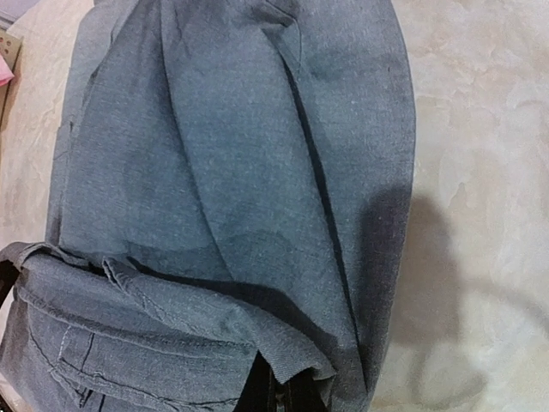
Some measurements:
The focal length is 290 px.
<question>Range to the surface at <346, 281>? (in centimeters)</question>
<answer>The depth is 11.6 centimeters.</answer>
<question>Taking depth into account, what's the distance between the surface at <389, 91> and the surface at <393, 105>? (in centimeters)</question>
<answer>The distance is about 0.6 centimeters.</answer>
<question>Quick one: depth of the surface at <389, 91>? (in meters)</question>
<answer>The camera is 0.113 meters from the surface at <389, 91>.</answer>
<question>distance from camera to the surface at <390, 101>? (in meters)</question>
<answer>Close to 0.113 meters.</answer>
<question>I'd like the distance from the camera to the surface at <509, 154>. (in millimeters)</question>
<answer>Looks like 103 millimeters.</answer>
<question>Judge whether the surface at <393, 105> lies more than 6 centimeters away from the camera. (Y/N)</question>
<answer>Y</answer>
